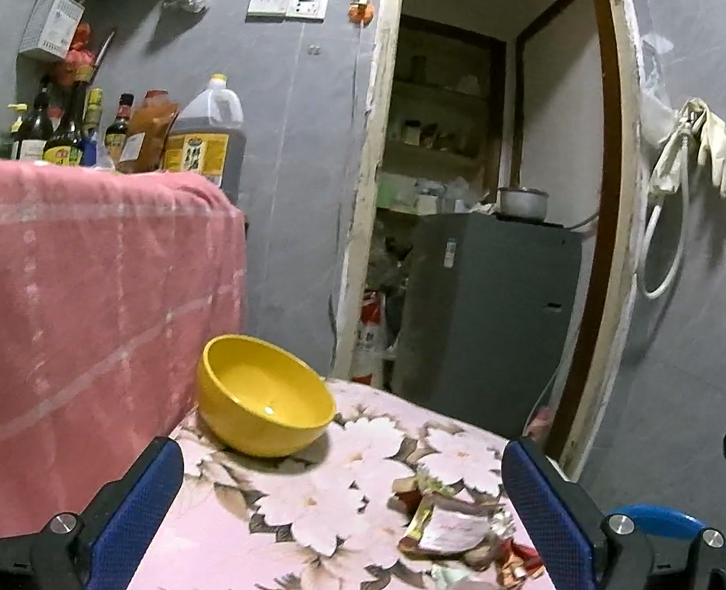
As seen in the photo, which lies farther from the camera: the surface at column 400, row 81 or the surface at column 598, row 440?
=> surface at column 400, row 81
Which is nearer to us in this shot, the surface at column 40, row 345 or the surface at column 421, row 440?
=> surface at column 40, row 345
Who's farther from the camera here, the surface at column 545, row 288 or the surface at column 582, row 402?
=> surface at column 545, row 288
What's the distance from my viewpoint to the surface at column 410, row 243 (cm)? Leave out the unit.
=> 172.0
Between the surface at column 582, row 402 and the surface at column 598, row 440, how far is it (cm)? Leave out the unit.
=> 13.2
